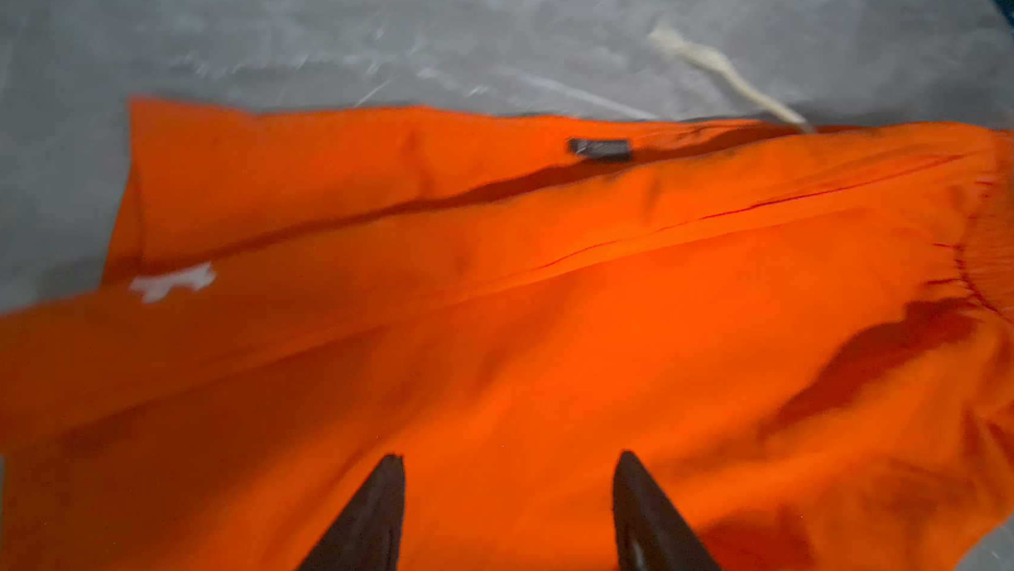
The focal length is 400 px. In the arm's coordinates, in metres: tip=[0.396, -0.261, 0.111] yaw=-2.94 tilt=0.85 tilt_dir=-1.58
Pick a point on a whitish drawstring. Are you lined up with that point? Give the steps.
Whitish drawstring: pixel (726, 68)
Where the gripper would land if lowered vertically: (461, 448)
Gap right in the image ≈ 0.178 m
Gap up in the image ≈ 0.225 m
Image right, in the arm's axes = (cos(yaw), sin(yaw)) = (cos(-2.94), sin(-2.94)) = (-0.980, -0.200)
Image up, in the arm's axes = (-sin(yaw), cos(yaw)) = (0.200, -0.980)
Move = gap right × image right + gap up × image up = 0.178 × (-0.980, -0.200) + 0.225 × (0.200, -0.980) = (-0.129, -0.256) m
Target = tip + move = (0.396, -0.261) + (-0.129, -0.256) = (0.267, -0.517) m
Distance to move = √((-0.129)² + (-0.256)²) = 0.287 m
Lined up (within 0.02 m)? 0.287 ≥ 0.02, so no
